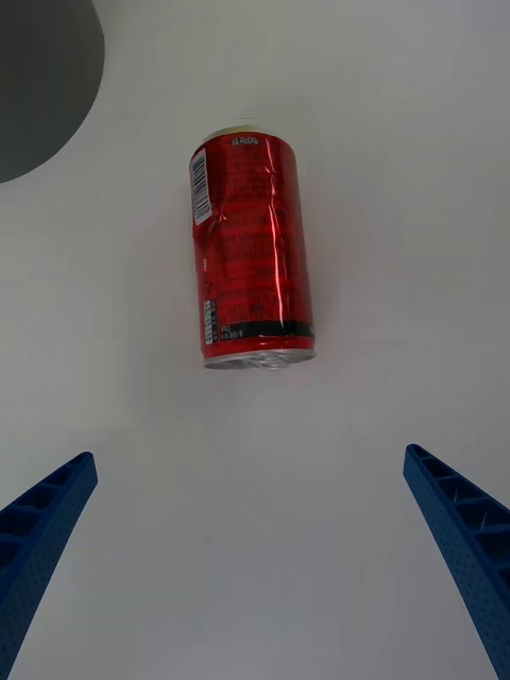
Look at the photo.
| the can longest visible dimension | 11 centimetres. |
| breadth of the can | 5 centimetres. |
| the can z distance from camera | 18 centimetres. |
